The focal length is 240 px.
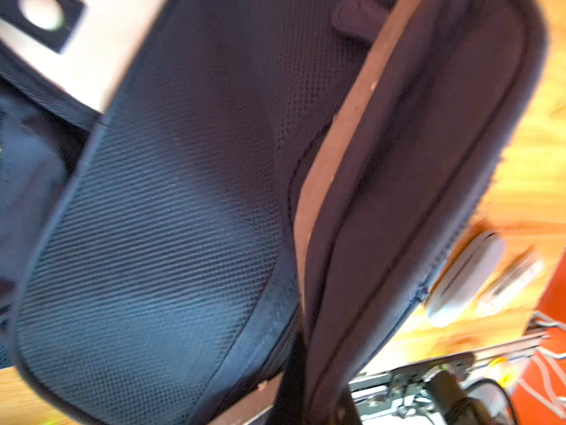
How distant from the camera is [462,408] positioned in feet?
1.256

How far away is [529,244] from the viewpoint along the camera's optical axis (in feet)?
1.247

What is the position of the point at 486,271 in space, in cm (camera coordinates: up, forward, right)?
(-8.4, 33.6, 30.8)

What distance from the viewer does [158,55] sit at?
0.393ft

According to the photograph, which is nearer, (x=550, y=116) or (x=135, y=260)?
(x=135, y=260)

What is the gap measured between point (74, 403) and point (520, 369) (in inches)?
33.18

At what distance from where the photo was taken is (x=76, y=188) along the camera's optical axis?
4.77 inches

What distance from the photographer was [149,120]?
0.118 metres

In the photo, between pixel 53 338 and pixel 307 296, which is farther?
pixel 53 338

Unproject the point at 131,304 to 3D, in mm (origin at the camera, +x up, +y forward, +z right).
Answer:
(-40, 124, -69)

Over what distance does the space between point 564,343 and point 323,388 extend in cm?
77.1

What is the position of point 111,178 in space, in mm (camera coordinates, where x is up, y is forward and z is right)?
(15, 120, -76)

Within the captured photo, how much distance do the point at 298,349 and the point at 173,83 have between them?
0.119 metres

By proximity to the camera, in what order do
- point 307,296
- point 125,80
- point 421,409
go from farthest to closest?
point 421,409
point 125,80
point 307,296

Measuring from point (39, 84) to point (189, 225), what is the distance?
0.296 feet

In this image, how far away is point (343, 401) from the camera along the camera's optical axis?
0.205ft

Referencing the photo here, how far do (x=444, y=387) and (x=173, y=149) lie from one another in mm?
559

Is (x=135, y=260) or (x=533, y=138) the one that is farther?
(x=533, y=138)

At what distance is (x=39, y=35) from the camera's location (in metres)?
0.124

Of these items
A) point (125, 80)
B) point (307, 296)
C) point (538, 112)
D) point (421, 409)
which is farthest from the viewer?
point (421, 409)

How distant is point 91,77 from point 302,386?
0.147 m

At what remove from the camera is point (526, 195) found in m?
0.337

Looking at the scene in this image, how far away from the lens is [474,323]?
0.431 meters
